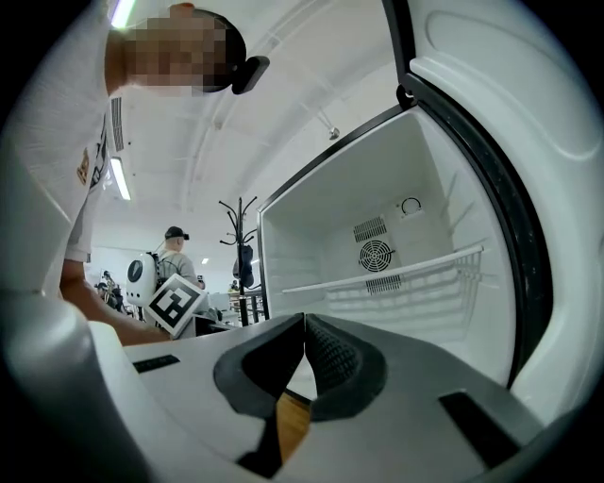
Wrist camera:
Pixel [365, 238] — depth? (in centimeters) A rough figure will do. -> 37
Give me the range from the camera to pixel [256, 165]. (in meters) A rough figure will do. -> 2.66
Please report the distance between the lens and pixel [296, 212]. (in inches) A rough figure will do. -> 15
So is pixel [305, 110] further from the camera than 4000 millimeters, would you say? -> no
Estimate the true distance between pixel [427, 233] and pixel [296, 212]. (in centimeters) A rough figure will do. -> 32
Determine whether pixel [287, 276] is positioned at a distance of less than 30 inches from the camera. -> yes
